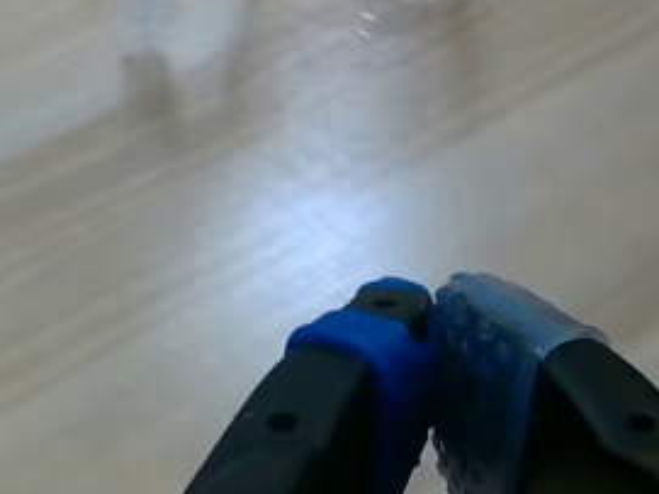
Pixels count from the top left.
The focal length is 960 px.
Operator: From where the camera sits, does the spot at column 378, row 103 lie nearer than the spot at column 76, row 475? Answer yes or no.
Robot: no
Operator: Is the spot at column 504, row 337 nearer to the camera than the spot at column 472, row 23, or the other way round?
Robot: the spot at column 504, row 337
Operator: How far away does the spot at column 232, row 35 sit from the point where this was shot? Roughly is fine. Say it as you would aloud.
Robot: fourteen inches
